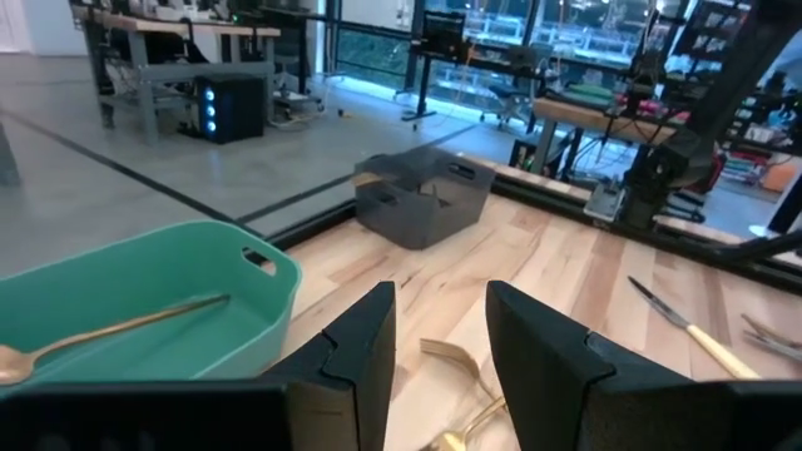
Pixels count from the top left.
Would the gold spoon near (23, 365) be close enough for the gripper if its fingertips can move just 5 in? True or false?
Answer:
false
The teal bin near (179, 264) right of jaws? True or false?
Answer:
false
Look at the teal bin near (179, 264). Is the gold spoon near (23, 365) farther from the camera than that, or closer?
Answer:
closer
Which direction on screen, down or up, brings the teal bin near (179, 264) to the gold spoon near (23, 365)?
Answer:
down
